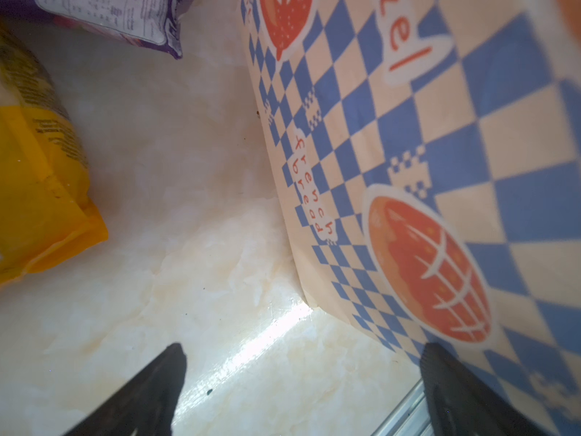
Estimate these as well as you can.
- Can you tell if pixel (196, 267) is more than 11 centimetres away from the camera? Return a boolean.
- true
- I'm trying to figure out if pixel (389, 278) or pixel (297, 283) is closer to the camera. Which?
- pixel (389, 278)
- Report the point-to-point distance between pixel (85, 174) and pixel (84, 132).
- roughly 4.1 centimetres
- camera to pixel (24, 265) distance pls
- roughly 14.4 centimetres
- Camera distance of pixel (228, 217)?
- roughly 22.0 centimetres
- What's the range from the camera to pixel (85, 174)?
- roughly 17.0 centimetres
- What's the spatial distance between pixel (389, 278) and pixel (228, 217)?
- roughly 15.5 centimetres
